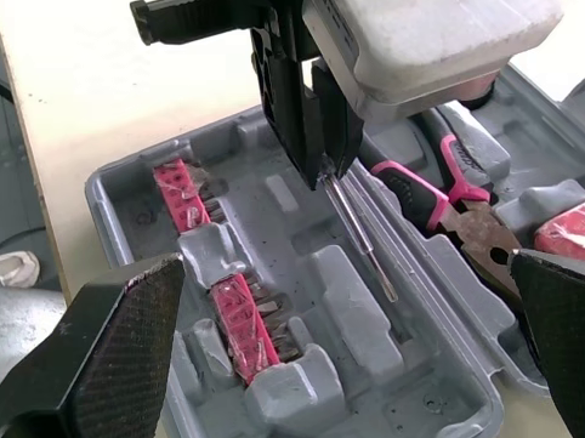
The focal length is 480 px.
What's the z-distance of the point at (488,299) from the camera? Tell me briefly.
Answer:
About 20.4 centimeters from the camera.
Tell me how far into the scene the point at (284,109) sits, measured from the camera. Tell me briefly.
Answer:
About 18.2 centimeters from the camera.
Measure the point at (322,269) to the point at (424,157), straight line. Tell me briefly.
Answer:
Somewhere around 8.6 centimeters.
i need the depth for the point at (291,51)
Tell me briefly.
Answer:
About 15.6 centimeters from the camera.
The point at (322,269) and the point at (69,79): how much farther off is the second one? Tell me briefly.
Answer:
10.7 centimeters more distance.
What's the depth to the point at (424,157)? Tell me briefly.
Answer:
Estimated at 25.2 centimeters.
